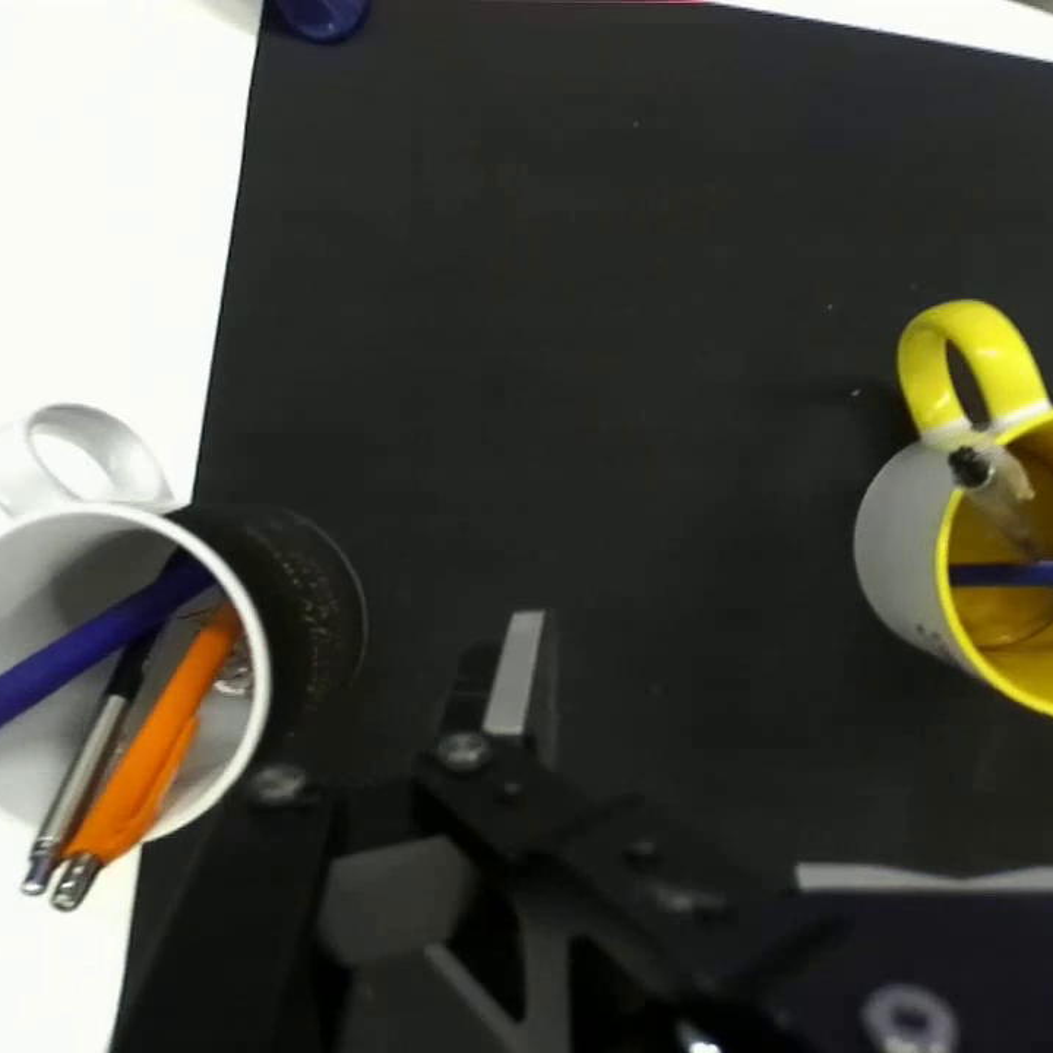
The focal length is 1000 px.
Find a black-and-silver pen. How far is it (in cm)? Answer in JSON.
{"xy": [76, 791], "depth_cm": 25.4}
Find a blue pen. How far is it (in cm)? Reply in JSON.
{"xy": [141, 612], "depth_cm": 29.0}
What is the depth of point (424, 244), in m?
0.348
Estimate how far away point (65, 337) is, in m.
0.350
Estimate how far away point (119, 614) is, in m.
0.286
